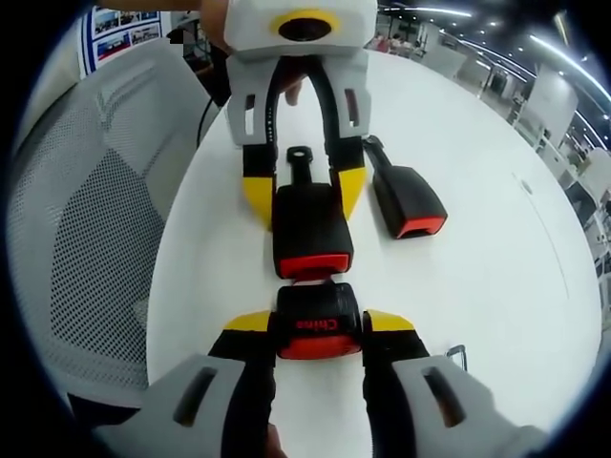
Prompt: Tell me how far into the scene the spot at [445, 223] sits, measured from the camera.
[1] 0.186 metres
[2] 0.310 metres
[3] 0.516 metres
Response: [1] 0.186 metres

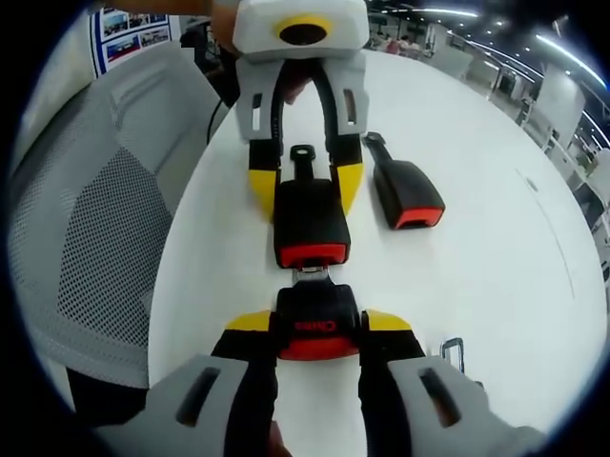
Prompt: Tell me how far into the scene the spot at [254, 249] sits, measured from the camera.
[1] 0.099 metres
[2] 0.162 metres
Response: [2] 0.162 metres

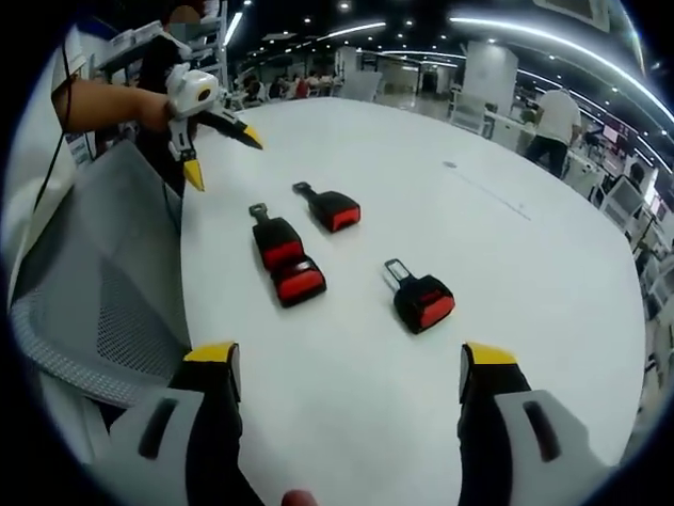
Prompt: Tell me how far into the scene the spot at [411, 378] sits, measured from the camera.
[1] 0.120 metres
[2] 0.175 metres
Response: [2] 0.175 metres

